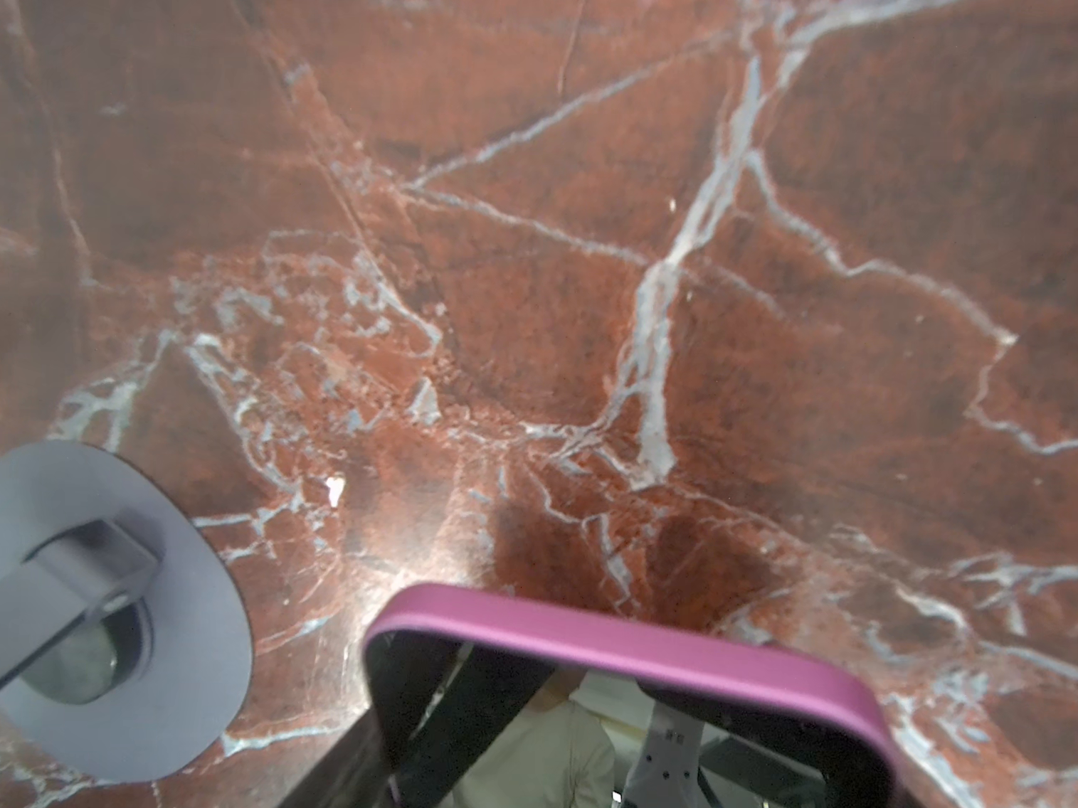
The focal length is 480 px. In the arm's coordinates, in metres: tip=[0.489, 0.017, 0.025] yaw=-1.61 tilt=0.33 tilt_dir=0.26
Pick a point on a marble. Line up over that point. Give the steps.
Marble: pixel (761, 321)
Where the gripper would land: (605, 660)
Error right in the image ≈ 0.030 m
Error up in the image ≈ 0.069 m
Image right, in the arm's axes = (cos(yaw), sin(yaw)) = (cos(-1.61), sin(-1.61)) = (-0.039, -0.999)
Image up, in the arm's axes = (-sin(yaw), cos(yaw)) = (0.999, -0.039)
Move = error right × image right + error up × image up = 0.030 × (-0.039, -0.999) + 0.069 × (0.999, -0.039) = (0.068, -0.033) m
New position = tip + move = (0.489, 0.017) + (0.068, -0.033) = (0.557, -0.016) m
Distance to move = √(0.068² + (-0.033)²) = 0.076 m
Already lined up (within 0.02 m)? 0.076 ≥ 0.02, so no
